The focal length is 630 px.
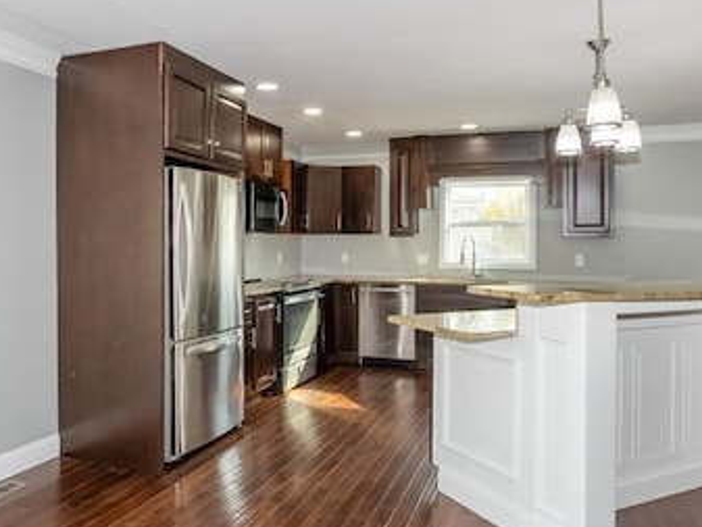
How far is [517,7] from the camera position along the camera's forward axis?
2.99m

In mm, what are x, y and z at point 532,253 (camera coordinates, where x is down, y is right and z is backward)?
(-111, 1835, -6635)

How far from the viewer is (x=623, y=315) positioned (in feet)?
9.88

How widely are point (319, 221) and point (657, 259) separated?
11.0ft

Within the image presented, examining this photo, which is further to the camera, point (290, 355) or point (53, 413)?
point (290, 355)

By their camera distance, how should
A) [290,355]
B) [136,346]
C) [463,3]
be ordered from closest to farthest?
[463,3], [136,346], [290,355]

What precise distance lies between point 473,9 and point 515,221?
393 cm

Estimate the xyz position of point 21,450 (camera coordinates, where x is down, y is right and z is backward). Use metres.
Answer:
(1.06, -1.87, -3.49)

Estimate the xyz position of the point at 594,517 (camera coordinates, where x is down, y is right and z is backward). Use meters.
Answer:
(1.00, 0.95, -2.58)

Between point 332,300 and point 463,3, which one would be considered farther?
point 332,300

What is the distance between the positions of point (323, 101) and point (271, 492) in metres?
2.90

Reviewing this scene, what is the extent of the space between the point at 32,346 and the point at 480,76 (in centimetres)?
327

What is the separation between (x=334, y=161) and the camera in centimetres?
725

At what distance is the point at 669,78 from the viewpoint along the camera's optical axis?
4.41 meters

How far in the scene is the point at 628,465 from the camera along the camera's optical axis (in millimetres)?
3207

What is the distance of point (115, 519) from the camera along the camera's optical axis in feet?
9.65

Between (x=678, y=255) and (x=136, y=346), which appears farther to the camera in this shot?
(x=678, y=255)

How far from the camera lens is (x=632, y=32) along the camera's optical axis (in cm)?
341

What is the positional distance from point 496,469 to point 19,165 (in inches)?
118

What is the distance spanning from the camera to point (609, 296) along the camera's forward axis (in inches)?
104

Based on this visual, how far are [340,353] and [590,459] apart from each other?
430 centimetres

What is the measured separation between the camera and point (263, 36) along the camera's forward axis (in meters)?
3.34

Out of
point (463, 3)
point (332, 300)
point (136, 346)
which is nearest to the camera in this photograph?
point (463, 3)
